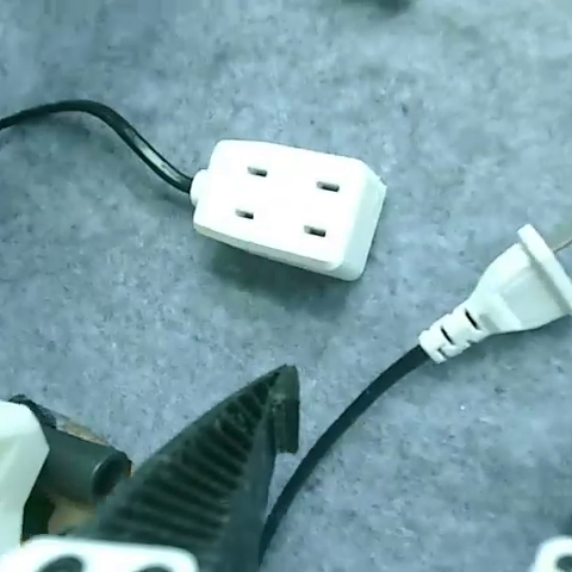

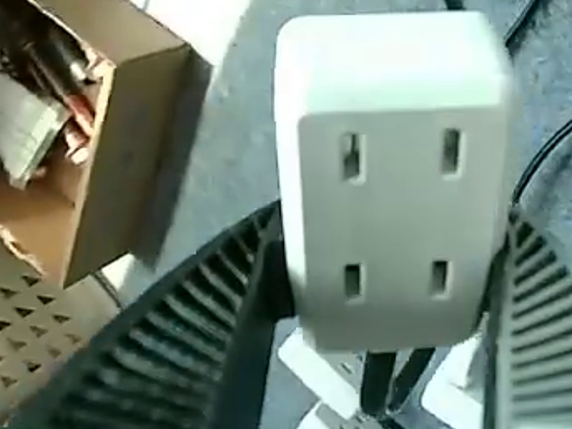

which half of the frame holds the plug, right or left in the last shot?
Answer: right
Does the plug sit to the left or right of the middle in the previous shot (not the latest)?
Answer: right
